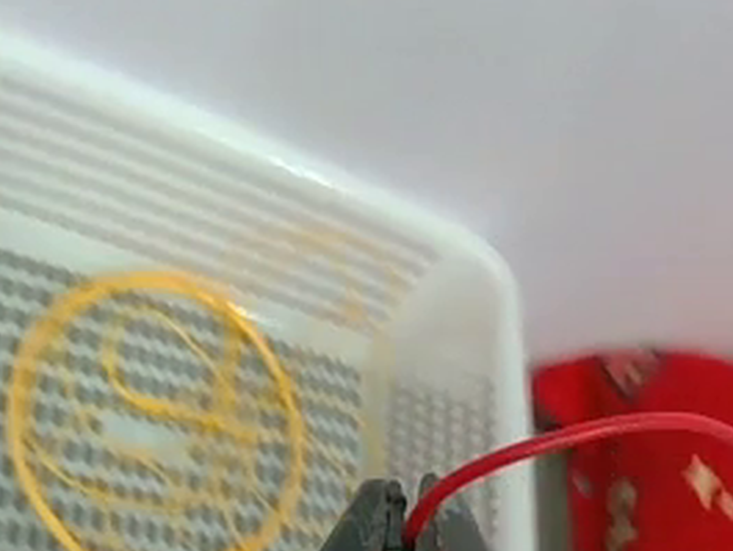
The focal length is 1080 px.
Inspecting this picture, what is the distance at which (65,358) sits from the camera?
1.839ft

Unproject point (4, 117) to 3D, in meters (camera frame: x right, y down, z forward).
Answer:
(-0.173, -0.075, 0.530)

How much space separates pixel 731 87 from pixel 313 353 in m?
0.282

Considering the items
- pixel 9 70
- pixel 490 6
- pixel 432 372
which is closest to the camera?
pixel 490 6

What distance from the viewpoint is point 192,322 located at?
2.006 ft

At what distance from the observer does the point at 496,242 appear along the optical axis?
2.050ft

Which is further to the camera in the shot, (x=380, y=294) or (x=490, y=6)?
(x=380, y=294)

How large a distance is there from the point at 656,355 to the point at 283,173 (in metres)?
0.291

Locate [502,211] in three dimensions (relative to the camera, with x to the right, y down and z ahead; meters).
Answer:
(0.075, -0.034, 0.601)

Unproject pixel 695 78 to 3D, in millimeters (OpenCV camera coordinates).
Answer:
(154, -91, 508)

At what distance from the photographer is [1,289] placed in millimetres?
561

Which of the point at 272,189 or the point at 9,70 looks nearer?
the point at 9,70

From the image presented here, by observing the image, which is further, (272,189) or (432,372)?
(432,372)

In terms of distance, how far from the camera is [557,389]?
72.1 cm

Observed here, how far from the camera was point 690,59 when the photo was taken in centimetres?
49.8

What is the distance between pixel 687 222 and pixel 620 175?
0.058 m

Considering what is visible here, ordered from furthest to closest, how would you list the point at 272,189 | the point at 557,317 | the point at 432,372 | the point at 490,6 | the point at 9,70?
the point at 557,317 → the point at 432,372 → the point at 272,189 → the point at 9,70 → the point at 490,6

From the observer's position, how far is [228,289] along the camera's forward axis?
2.049 feet

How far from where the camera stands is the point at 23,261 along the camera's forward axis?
57.5 centimetres

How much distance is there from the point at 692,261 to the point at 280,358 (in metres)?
0.248

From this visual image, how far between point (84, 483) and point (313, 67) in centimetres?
23.2

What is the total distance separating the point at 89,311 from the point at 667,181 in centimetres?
31.4

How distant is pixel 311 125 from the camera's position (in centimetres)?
55.1
